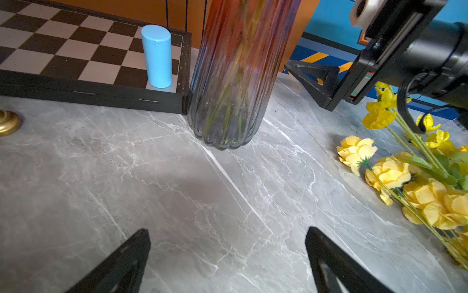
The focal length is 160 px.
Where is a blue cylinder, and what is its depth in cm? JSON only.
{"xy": [156, 56], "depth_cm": 17.7}
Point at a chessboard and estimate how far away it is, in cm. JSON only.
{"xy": [75, 50], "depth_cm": 20.9}
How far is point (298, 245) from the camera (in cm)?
18.5
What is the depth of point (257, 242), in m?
0.176
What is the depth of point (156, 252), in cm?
15.2
